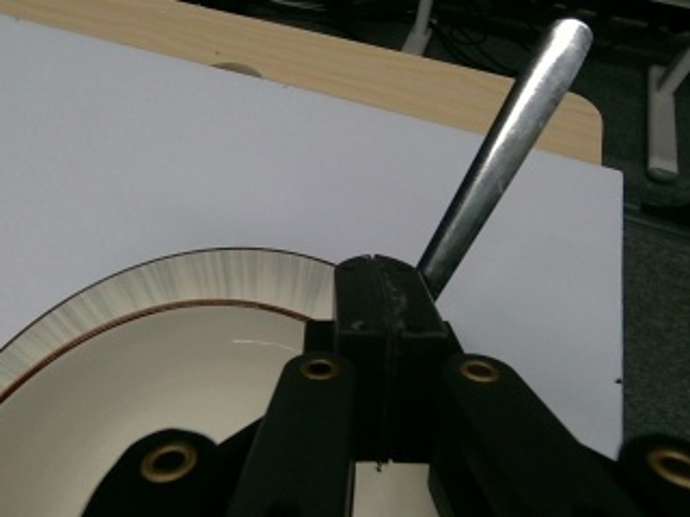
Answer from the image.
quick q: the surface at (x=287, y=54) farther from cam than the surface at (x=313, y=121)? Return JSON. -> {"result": true}
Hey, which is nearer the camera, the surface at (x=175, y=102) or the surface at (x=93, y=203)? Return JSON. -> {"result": "surface at (x=93, y=203)"}
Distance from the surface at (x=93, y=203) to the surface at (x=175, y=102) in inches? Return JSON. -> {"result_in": 3.3}
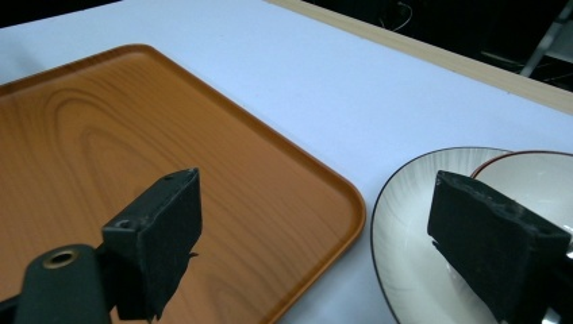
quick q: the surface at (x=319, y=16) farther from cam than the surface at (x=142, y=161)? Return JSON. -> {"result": true}
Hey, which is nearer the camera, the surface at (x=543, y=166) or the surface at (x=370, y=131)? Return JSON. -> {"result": "surface at (x=543, y=166)"}
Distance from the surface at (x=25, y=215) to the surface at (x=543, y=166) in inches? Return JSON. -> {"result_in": 13.5}
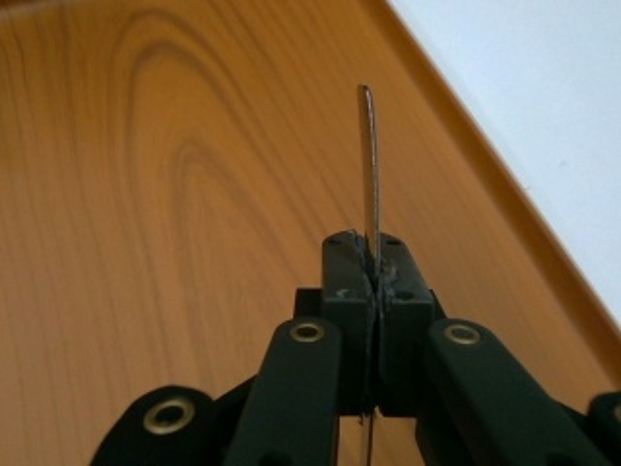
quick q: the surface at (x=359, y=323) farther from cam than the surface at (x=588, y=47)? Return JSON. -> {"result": false}
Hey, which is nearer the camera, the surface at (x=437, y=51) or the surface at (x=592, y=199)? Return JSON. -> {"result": "surface at (x=592, y=199)"}
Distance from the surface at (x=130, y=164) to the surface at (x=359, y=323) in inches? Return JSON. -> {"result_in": 5.8}
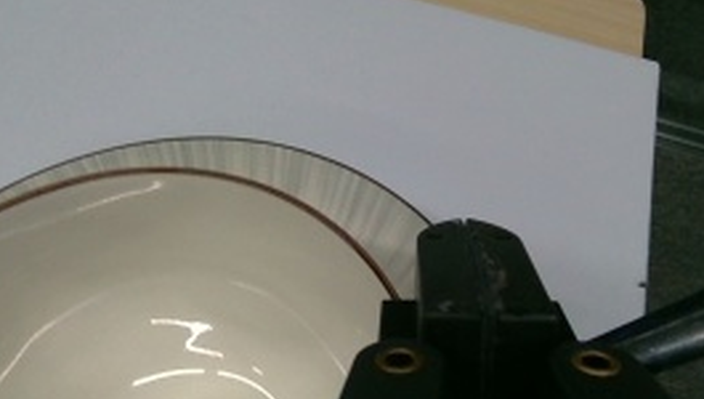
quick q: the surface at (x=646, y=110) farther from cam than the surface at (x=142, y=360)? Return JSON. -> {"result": true}
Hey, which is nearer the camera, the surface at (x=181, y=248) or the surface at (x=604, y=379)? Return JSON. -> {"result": "surface at (x=604, y=379)"}
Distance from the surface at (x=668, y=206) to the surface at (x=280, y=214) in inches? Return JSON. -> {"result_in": 43.5}
